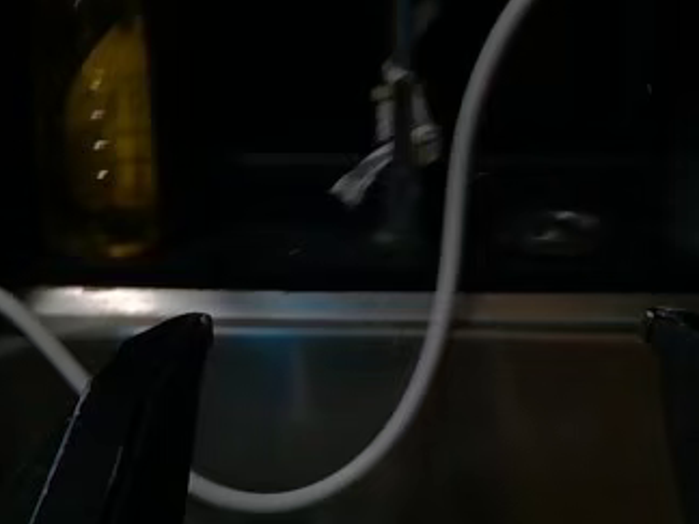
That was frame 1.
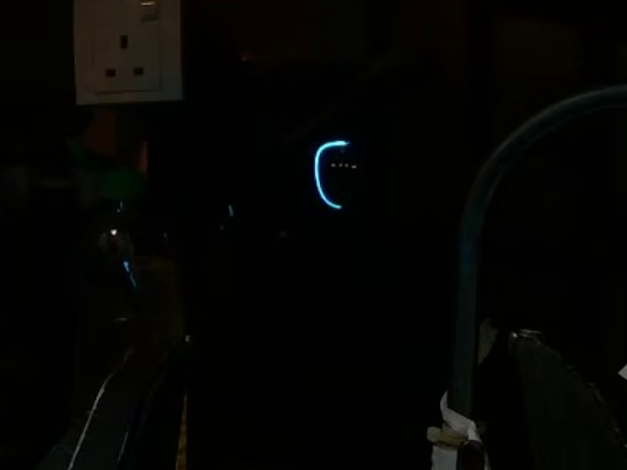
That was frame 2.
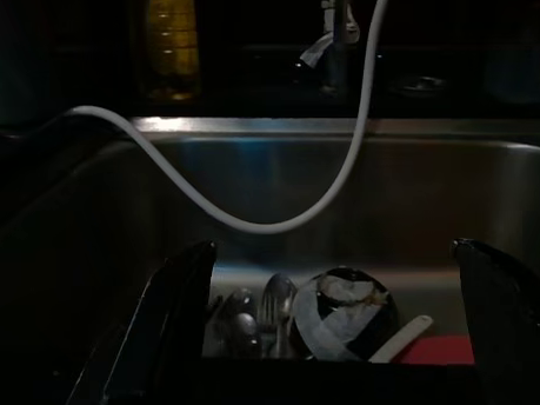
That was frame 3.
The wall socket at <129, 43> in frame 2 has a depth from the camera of 17.9 in.
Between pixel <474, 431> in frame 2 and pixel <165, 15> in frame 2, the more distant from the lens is pixel <165, 15> in frame 2.
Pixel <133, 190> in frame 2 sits 15.4 in from the camera.
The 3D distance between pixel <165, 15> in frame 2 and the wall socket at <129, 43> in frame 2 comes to 1.3 in.
